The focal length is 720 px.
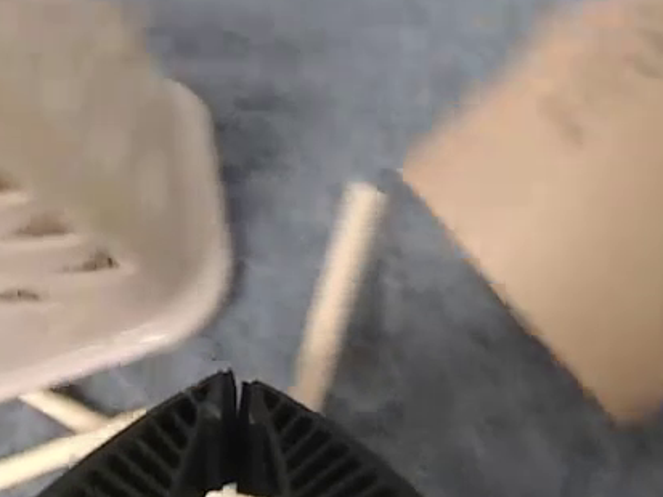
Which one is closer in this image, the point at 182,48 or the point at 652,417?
the point at 652,417

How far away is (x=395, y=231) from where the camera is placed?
15.4 centimetres

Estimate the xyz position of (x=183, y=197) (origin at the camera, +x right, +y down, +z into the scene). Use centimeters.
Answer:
(-3.1, -1.1, 15.3)

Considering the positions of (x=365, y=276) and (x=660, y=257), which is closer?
(x=660, y=257)

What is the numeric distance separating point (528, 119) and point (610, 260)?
0.069ft

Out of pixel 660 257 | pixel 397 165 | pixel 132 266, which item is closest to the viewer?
pixel 660 257

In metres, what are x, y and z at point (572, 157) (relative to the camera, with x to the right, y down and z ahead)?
(0.029, -0.011, 0.090)

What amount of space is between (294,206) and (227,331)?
3.2cm

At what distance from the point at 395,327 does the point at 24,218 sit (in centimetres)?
7.4

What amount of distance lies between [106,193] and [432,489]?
0.260 feet

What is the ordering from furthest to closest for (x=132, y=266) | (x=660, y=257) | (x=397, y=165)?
(x=397, y=165)
(x=132, y=266)
(x=660, y=257)

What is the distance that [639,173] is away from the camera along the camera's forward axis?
0.087 meters

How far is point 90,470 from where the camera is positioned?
97 millimetres

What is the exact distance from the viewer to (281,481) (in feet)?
0.335

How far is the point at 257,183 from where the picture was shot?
0.167 meters

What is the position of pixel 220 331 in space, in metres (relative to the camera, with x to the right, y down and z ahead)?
(-0.024, 0.018, 0.155)

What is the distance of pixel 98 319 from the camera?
0.144 meters

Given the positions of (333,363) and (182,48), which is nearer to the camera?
(333,363)

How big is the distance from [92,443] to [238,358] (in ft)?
0.118

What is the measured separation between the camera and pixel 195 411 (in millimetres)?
116

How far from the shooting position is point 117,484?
96 millimetres

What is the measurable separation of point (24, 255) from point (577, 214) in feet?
0.273

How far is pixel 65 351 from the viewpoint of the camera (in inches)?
6.06
